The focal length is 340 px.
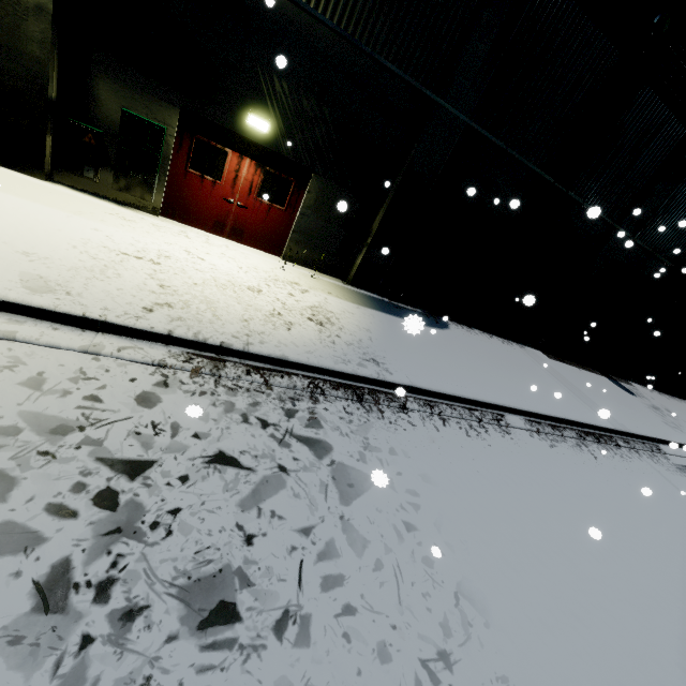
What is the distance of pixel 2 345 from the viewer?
3.69 meters

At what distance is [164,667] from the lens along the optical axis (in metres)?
2.25

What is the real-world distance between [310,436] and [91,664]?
280cm

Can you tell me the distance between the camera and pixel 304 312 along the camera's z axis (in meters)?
7.11

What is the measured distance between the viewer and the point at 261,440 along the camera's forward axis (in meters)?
4.16

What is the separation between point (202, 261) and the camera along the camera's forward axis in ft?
23.1

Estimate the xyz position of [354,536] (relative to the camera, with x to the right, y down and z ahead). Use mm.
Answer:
(119, 2051, 3637)

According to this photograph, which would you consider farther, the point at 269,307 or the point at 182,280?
the point at 269,307

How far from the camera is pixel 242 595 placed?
2.76 m

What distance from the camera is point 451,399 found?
704 centimetres

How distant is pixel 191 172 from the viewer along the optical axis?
7.74 m

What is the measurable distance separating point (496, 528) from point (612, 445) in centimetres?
702

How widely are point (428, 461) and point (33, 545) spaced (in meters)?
4.49

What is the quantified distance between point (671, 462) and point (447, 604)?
1122 cm

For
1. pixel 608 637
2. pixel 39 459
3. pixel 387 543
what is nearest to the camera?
pixel 39 459

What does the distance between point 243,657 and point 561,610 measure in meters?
3.73

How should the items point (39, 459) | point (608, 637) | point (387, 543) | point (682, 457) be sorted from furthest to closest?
point (682, 457), point (608, 637), point (387, 543), point (39, 459)

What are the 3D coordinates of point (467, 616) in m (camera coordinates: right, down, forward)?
(1.25, 2.75, 3.44)

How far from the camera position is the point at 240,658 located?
245cm

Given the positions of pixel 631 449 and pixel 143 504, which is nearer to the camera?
pixel 143 504

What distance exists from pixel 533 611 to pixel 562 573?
1029mm

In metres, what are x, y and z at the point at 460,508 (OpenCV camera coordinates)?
(1.61, 2.27, 4.71)
